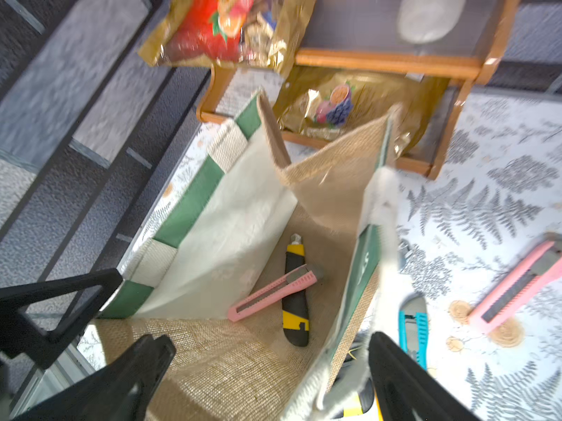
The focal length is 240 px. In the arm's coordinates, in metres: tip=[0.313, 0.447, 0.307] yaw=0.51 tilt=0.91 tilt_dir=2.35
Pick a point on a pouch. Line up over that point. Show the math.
Pouch: pixel (233, 218)
Where the gripper would land: (324, 329)
Error right in the image ≈ -0.083 m
Error up in the image ≈ 0.115 m
Image right, in the arm's axes = (cos(yaw), sin(yaw)) = (cos(0.51), sin(0.51)) = (0.873, 0.488)
Image up, in the arm's axes = (-sin(yaw), cos(yaw)) = (-0.488, 0.873)
Move = error right × image right + error up × image up = -0.083 × (0.873, 0.488) + 0.115 × (-0.488, 0.873) = (-0.129, 0.060) m
Target = tip + move = (0.313, 0.447) + (-0.129, 0.060) = (0.184, 0.507) m
Length of the move = √((-0.129)² + 0.060²) = 0.142 m
Already lined up (within 0.02 m)? 0.142 ≥ 0.02, so no
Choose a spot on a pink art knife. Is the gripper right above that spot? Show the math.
Pink art knife: pixel (272, 292)
Where the gripper would land: (324, 329)
Error right in the image ≈ -0.070 m
Error up in the image ≈ 0.047 m
Image right, in the arm's axes = (cos(yaw), sin(yaw)) = (cos(0.51), sin(0.51)) = (0.873, 0.488)
Image up, in the arm's axes = (-sin(yaw), cos(yaw)) = (-0.488, 0.873)
Move = error right × image right + error up × image up = -0.070 × (0.873, 0.488) + 0.047 × (-0.488, 0.873) = (-0.084, 0.007) m
Target = tip + move = (0.313, 0.447) + (-0.084, 0.007) = (0.229, 0.454) m
Length of the move = √((-0.084)² + 0.007²) = 0.084 m
Lined up (within 0.02 m)? 0.084 ≥ 0.02, so no
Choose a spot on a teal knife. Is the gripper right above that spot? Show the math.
Teal knife: pixel (413, 335)
Where the gripper would land: (324, 329)
Error right in the image ≈ 0.113 m
Error up in the image ≈ -0.005 m
Image right, in the arm's axes = (cos(yaw), sin(yaw)) = (cos(0.51), sin(0.51)) = (0.873, 0.488)
Image up, in the arm's axes = (-sin(yaw), cos(yaw)) = (-0.488, 0.873)
Move = error right × image right + error up × image up = 0.113 × (0.873, 0.488) + (-0.005) × (-0.488, 0.873) = (0.101, 0.051) m
Target = tip + move = (0.313, 0.447) + (0.101, 0.051) = (0.414, 0.498) m
Length of the move = √(0.101² + 0.051²) = 0.113 m
Lined up (within 0.02 m)? 0.113 ≥ 0.02, so no
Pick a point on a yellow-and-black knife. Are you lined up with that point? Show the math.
Yellow-and-black knife: pixel (295, 255)
Where the gripper would land: (324, 329)
Error right in the image ≈ -0.034 m
Error up in the image ≈ 0.101 m
Image right, in the arm's axes = (cos(yaw), sin(yaw)) = (cos(0.51), sin(0.51)) = (0.873, 0.488)
Image up, in the arm's axes = (-sin(yaw), cos(yaw)) = (-0.488, 0.873)
Move = error right × image right + error up × image up = -0.034 × (0.873, 0.488) + 0.101 × (-0.488, 0.873) = (-0.079, 0.072) m
Target = tip + move = (0.313, 0.447) + (-0.079, 0.072) = (0.234, 0.519) m
Length of the move = √((-0.079)² + 0.072²) = 0.107 m
Lined up (within 0.02 m)? 0.107 ≥ 0.02, so no
